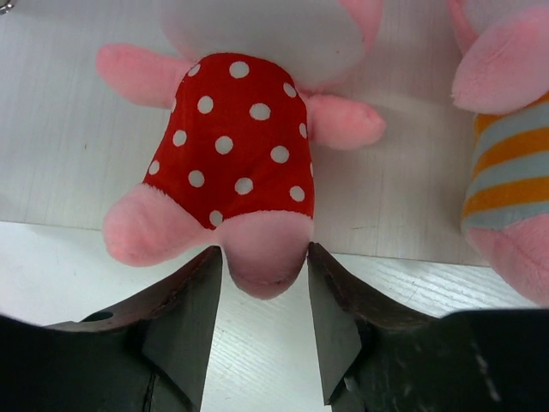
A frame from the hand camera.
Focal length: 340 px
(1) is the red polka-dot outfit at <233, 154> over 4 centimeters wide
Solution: yes
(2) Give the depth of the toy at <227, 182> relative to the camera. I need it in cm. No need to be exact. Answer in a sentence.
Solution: Looking through the camera, the toy at <227, 182> is about 14 centimeters away.
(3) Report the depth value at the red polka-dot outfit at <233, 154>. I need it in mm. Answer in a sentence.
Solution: The camera is separated from the red polka-dot outfit at <233, 154> by 135 millimeters.
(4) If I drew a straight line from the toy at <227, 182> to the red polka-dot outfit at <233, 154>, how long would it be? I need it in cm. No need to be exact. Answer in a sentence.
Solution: The segment joining the toy at <227, 182> and the red polka-dot outfit at <233, 154> has a length of 1 centimeter.
